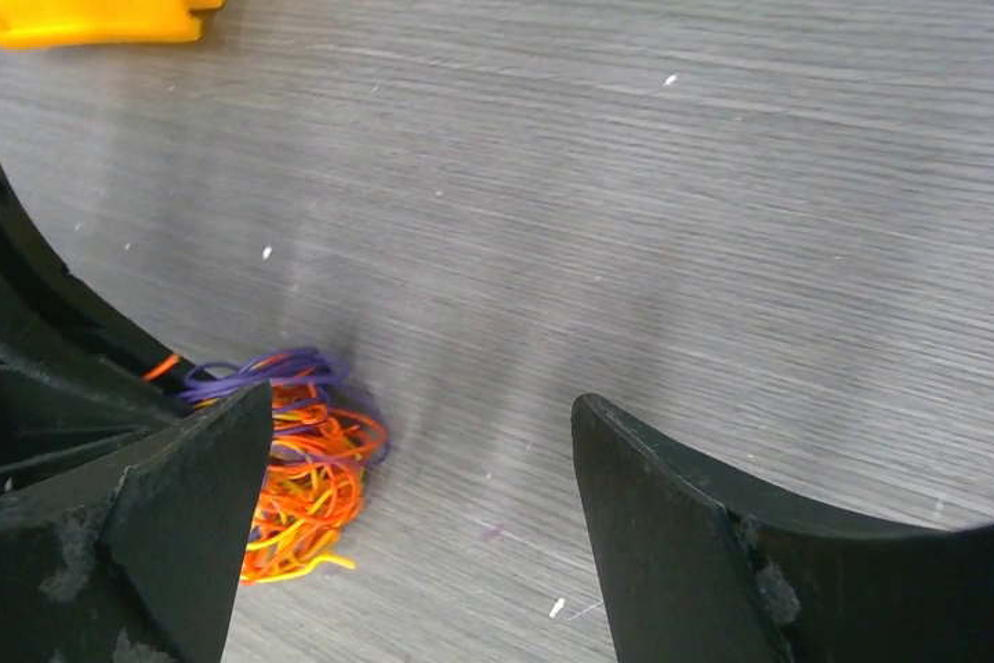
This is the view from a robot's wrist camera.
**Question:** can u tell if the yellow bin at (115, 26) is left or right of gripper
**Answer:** left

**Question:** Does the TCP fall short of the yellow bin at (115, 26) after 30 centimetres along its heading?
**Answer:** no

